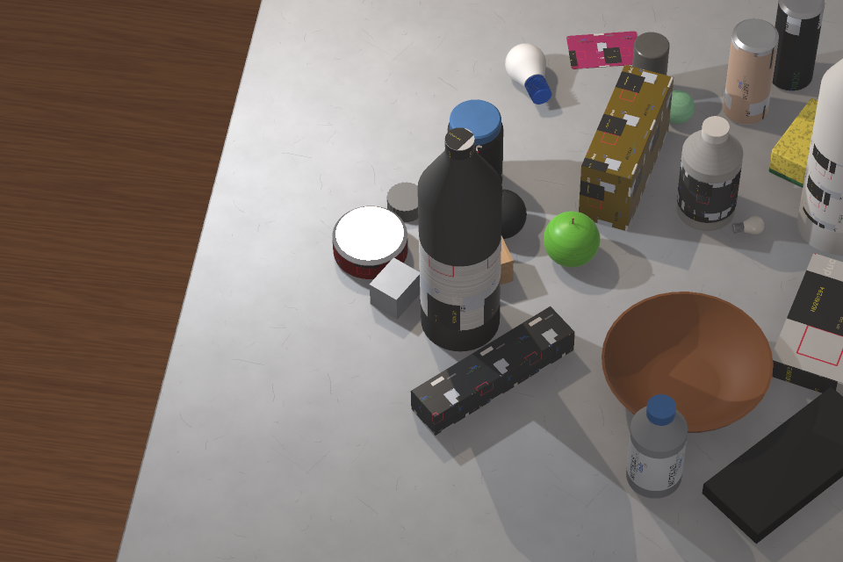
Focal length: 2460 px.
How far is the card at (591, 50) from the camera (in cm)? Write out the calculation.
Physical size ≈ 7.8 cm
Endpoints: (569, 52), (633, 48)
Size in pixels = √((633 − 569)² + (52 − 48)²) = 64 px
Depth = focal length × physical size / size in pixels = 2460 × 7.8 / 64 = 299.8 cm
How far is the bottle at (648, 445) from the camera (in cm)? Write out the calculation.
Physical size ≈ 5.9 cm
Endpoints: (628, 443), (685, 449)
Size in pixels = √((685 − 628)² + (449 − 443)²) = 57 px
Depth = focal length × physical size / size in pixels = 2460 × 5.9 / 57 = 254.6 cm
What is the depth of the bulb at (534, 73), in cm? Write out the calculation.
Physical size ≈ 7.0 cm
Endpoints: (512, 49), (551, 91)
Size in pixels = √((551 − 512)² + (91 − 49)²) = 57 px
Depth = focal length × physical size / size in pixels = 2460 × 7.0 / 57 = 302.1 cm
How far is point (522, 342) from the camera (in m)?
2.67
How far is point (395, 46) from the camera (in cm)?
298.7
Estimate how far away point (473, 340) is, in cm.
270.0
